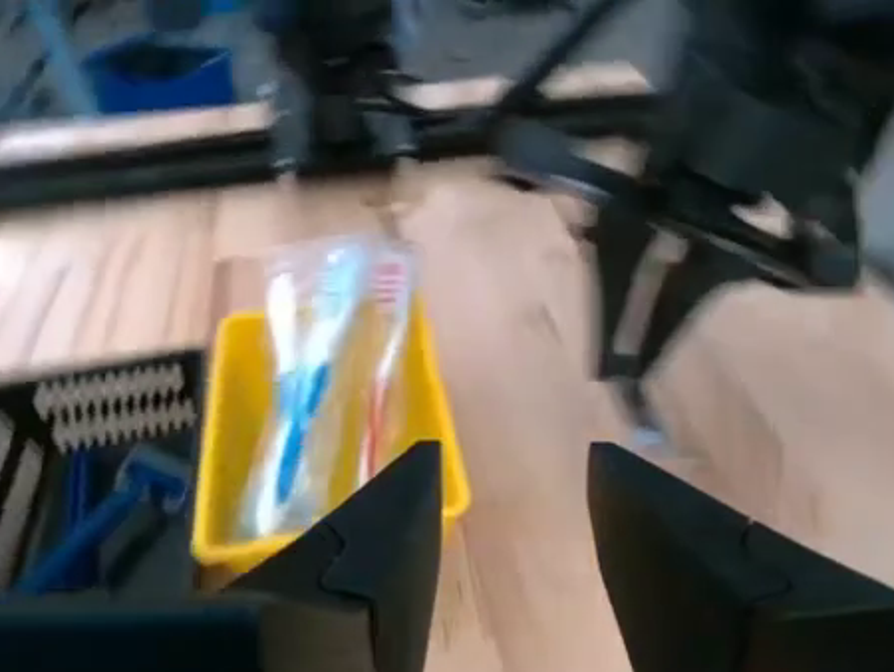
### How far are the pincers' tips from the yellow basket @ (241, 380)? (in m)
0.273 m

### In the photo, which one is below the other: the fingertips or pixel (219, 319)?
the fingertips

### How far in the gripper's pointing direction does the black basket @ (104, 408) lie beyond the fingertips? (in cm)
22.6 cm

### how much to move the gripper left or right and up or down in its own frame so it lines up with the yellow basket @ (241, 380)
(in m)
0.130 m to the left, then 0.072 m down

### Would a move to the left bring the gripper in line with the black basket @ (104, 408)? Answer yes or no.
yes

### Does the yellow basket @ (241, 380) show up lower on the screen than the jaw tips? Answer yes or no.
no

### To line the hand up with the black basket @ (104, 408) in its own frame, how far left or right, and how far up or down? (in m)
0.207 m to the left, then 0.087 m down

